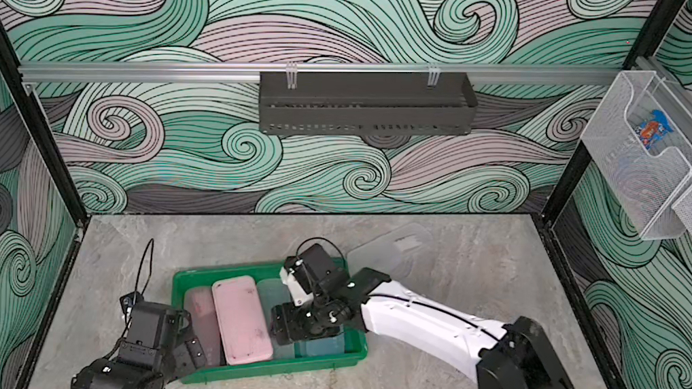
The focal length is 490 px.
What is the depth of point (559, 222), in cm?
124.7
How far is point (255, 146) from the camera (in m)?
1.136
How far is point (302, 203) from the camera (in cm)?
126.2
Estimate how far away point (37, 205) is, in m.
1.087
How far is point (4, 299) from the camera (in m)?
0.958
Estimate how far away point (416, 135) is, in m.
1.115
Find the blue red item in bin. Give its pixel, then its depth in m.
(650, 132), 0.856 m
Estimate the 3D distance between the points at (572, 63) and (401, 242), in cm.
49.3
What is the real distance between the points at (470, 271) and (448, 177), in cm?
24.1
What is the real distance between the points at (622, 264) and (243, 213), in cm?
85.4
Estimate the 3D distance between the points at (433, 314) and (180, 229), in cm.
77.6
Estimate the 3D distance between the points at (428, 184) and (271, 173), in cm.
38.8
